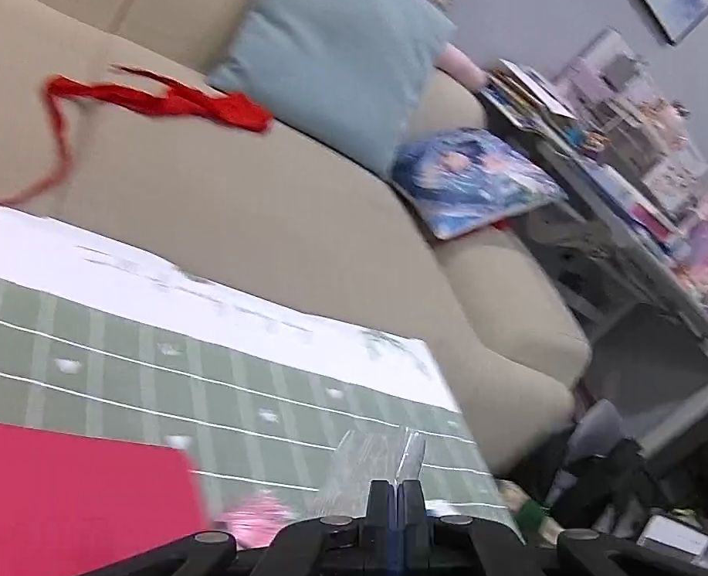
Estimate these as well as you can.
Point (172,158) appears at a camera distance of 69.6 cm.
distance from the red box at (68,514) to the red ribbon at (151,100) is roughly 64.6 cm
A string stretched from point (304,478) to point (330,189) would measure 58.3 cm.
The red ribbon at (151,100) is at a depth of 72.0 cm.
The depth at point (223,100) is 85.5 cm.
In camera coordinates, the red box at (68,514) has a depth of 19.4 cm.
The distance from the camera to point (330,189) exceeds that to point (304,478) by 48.9 cm.
Looking at point (250,462) and point (81,399), the camera sits closer to point (81,399).
